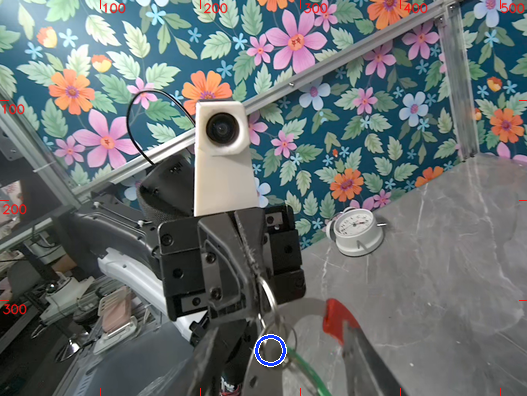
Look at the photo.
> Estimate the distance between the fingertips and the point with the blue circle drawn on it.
14 mm in a straight line.
